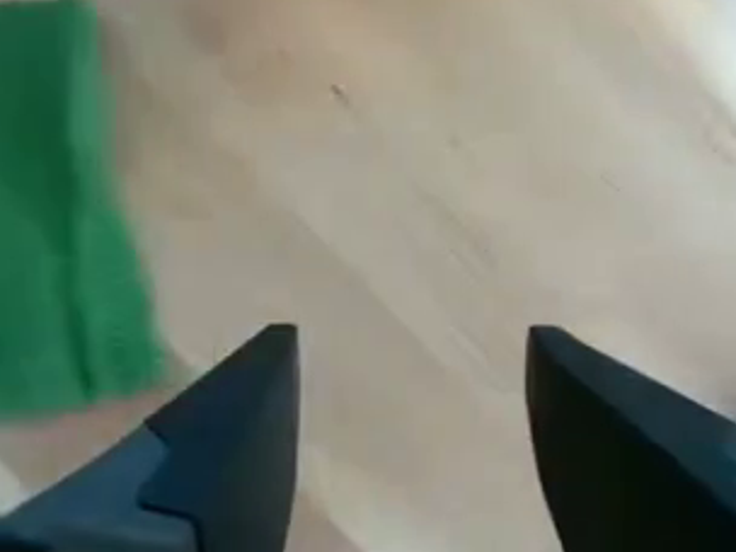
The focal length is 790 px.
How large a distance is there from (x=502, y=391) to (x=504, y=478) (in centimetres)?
2.1

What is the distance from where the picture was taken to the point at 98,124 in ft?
0.611

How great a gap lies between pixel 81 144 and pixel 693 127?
16.6 centimetres

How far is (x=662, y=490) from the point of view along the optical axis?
7.1 cm

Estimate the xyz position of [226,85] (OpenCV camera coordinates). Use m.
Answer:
(-0.036, -0.048, 0.195)

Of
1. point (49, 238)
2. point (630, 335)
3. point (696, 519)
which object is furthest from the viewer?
point (630, 335)

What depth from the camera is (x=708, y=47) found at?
0.226 metres

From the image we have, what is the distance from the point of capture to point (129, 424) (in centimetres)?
18.0

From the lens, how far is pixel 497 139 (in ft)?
0.684

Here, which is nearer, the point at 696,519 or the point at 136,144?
the point at 696,519

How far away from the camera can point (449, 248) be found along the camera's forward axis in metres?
0.201

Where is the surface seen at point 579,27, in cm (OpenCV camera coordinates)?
(6.0, -7.0, 21.8)

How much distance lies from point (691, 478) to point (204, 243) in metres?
0.141

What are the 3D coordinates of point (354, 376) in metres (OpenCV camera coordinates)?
(-0.003, 0.024, 0.192)

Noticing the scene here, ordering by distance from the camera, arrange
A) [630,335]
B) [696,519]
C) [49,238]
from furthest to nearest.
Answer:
[630,335] → [49,238] → [696,519]

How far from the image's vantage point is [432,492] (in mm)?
192

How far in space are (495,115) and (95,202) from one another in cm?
10.5

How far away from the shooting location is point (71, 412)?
0.177 meters

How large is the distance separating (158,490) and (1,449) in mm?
129

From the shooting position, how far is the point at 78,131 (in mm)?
185

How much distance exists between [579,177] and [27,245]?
141 millimetres

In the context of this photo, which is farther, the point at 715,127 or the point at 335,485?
the point at 715,127

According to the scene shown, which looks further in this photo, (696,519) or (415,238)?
(415,238)
